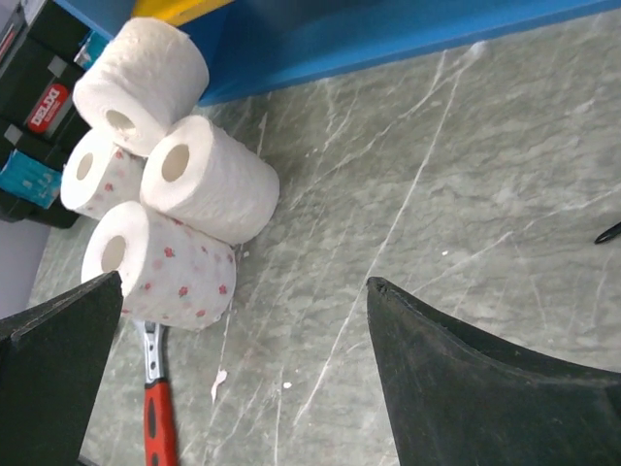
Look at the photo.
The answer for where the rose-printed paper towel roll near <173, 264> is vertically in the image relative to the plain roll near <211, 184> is down.
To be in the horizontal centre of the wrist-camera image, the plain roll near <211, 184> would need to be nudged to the right.
